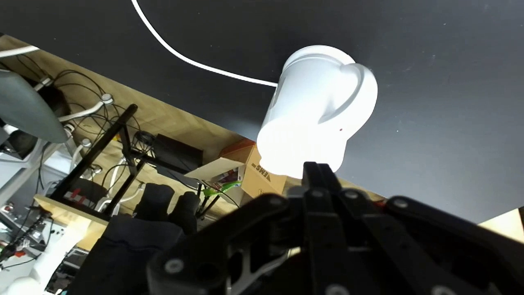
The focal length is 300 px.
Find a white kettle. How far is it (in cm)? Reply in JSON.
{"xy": [324, 96], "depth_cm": 40.2}
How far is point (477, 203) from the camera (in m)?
0.65
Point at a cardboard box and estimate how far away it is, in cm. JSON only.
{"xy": [239, 157], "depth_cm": 178.3}
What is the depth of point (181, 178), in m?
2.38
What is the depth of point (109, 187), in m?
2.69
